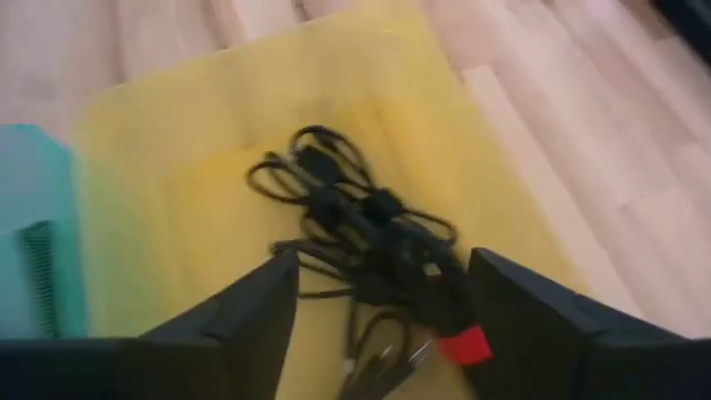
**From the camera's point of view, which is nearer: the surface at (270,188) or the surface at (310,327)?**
The nearer to the camera, of the surface at (270,188) and the surface at (310,327), is the surface at (310,327).

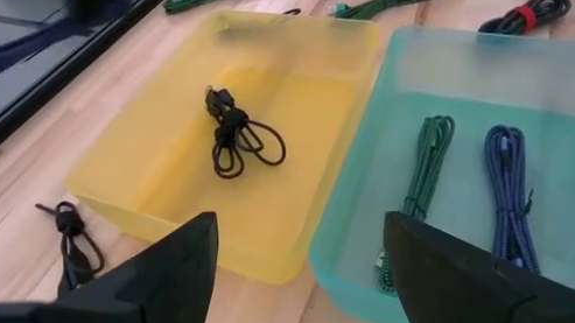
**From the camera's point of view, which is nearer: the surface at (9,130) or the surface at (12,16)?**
The nearer to the camera, of the surface at (9,130) and the surface at (12,16), is the surface at (9,130).

